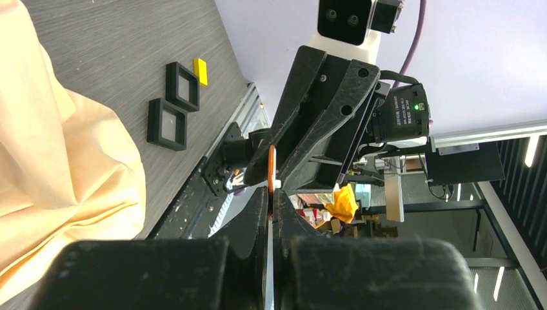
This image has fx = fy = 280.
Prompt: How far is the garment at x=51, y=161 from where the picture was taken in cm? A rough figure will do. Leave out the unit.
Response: 20

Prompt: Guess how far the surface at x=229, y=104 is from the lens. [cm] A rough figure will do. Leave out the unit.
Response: 69

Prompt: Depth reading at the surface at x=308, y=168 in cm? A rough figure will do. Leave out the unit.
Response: 20

